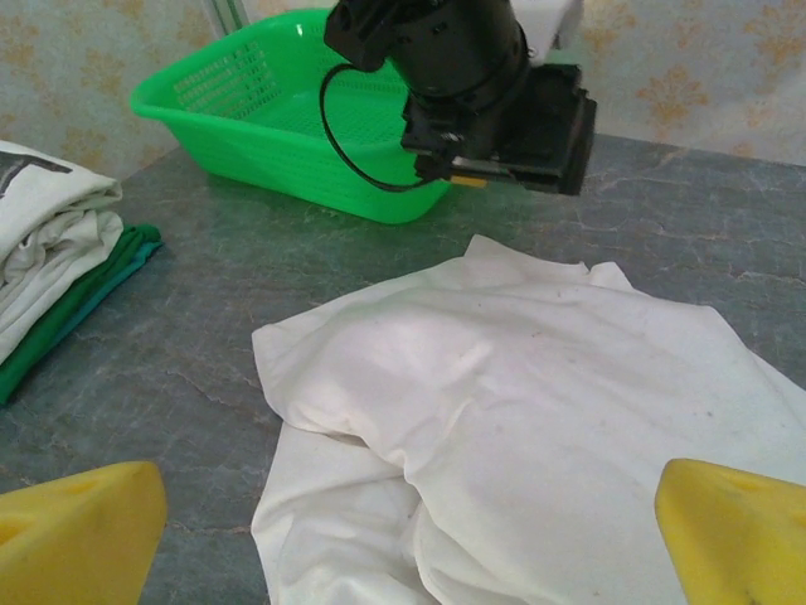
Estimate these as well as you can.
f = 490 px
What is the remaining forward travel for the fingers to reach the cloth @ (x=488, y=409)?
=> Around 11.7 centimeters forward.
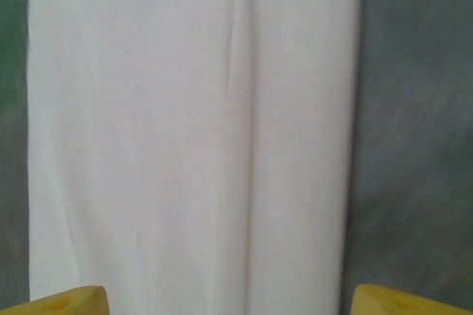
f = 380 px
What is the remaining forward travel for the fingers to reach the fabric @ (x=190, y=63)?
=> Around 13.0 centimeters forward.
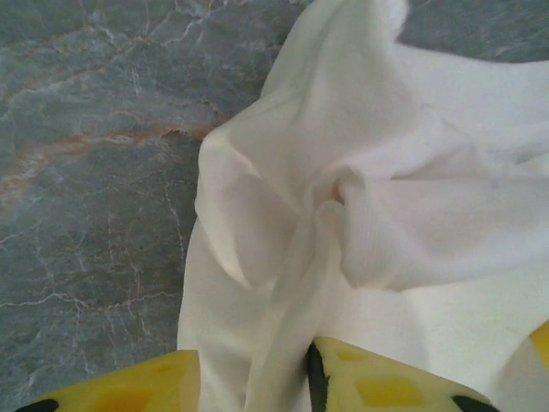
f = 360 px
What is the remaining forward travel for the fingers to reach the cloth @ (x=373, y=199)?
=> Around 2.9 centimeters forward.
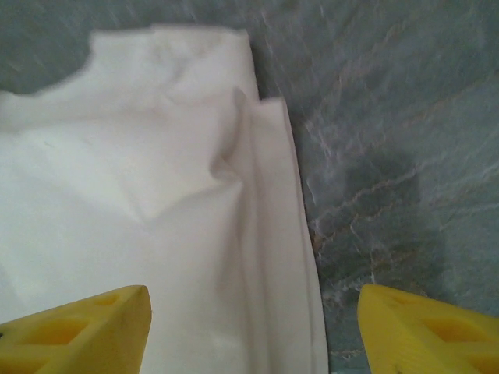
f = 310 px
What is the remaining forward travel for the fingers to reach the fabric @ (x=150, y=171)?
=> Around 5.0 centimeters forward.
